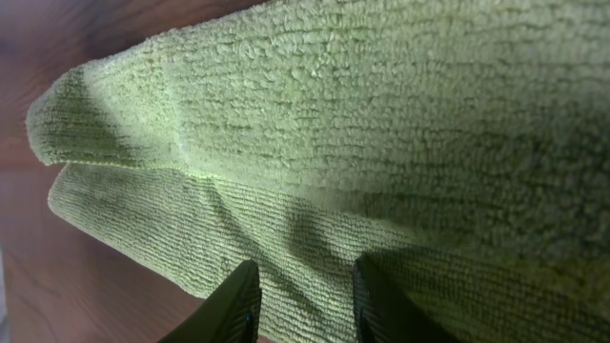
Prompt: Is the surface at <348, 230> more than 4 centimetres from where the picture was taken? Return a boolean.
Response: true

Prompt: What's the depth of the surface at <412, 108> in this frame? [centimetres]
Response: 7 centimetres.

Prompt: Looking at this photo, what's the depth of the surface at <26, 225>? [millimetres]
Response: Its depth is about 439 millimetres.

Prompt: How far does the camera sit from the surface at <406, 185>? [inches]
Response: It's about 3 inches away.

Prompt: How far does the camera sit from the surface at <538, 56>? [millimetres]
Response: About 56 millimetres from the camera.

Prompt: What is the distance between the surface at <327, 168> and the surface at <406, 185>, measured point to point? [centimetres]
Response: They're about 2 centimetres apart.

